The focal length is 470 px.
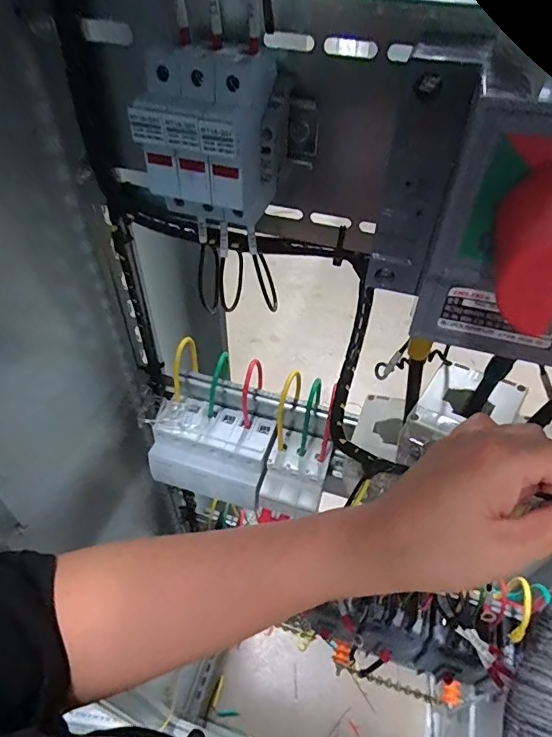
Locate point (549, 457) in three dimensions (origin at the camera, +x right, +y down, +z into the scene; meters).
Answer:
(0.132, 0.043, 0.227)

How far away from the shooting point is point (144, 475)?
22.31 inches

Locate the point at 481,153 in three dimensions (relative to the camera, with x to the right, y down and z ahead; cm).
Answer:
(7.2, -7.5, 16.4)

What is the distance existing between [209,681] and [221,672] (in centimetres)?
3.5

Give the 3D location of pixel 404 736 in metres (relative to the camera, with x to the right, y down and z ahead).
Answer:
(0.294, 0.839, 1.068)

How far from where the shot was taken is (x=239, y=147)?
0.699 feet

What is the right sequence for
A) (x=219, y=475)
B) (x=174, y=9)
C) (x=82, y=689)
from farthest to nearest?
(x=219, y=475) → (x=82, y=689) → (x=174, y=9)

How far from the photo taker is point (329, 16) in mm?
222

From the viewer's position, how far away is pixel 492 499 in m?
0.23

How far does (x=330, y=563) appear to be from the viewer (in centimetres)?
23.6

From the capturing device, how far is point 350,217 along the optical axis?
0.29 meters

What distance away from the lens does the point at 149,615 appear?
258 mm

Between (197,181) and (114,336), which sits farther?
(114,336)

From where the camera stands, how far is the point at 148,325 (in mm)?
415

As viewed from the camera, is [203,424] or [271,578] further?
[203,424]

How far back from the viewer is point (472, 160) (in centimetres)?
16.6

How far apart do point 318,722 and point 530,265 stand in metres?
1.29

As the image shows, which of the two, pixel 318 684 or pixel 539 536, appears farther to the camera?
pixel 318 684

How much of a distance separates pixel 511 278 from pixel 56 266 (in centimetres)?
33.6

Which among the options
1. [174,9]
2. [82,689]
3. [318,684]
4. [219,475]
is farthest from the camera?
[318,684]

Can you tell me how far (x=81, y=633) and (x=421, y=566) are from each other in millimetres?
189

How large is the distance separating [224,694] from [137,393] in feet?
3.30

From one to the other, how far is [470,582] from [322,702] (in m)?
1.12
